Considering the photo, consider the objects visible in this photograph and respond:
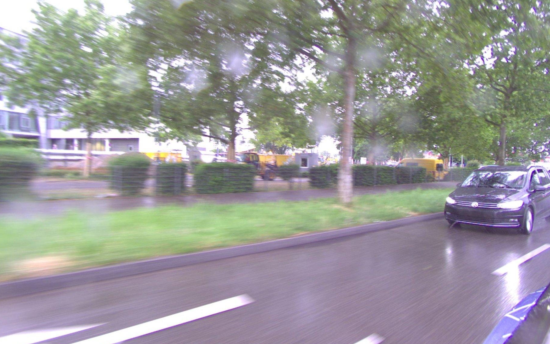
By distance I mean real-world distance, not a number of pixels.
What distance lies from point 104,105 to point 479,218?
17.9 m

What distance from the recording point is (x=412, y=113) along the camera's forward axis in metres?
23.2

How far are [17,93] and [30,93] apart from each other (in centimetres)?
238

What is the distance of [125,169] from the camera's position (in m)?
12.9

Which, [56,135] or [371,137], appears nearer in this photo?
[371,137]

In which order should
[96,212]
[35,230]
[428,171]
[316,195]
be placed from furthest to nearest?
[428,171] → [316,195] → [96,212] → [35,230]

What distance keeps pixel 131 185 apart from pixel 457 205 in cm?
1205

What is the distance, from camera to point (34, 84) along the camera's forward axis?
18.4 meters

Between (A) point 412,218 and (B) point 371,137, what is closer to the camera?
(A) point 412,218

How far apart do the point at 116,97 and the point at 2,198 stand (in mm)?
6734

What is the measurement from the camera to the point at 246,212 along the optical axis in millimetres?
8410

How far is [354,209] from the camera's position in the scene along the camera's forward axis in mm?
9377

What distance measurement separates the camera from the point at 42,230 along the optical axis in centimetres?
662

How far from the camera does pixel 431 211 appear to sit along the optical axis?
9.66 meters

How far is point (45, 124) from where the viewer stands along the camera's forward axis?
206 ft

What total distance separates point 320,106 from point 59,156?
100ft

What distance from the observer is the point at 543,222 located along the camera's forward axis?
8042mm

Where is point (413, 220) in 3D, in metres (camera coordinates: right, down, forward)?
(3.95, 1.34, 8.62)

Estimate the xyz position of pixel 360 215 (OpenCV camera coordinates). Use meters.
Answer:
(2.30, 1.13, 8.09)

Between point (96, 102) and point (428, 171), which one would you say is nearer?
point (96, 102)

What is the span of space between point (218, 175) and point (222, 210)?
19.6 ft

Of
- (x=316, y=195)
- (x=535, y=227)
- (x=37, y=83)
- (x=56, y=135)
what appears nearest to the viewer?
(x=535, y=227)

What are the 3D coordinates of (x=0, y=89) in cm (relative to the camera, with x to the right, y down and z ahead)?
(-1809, -522, 1961)
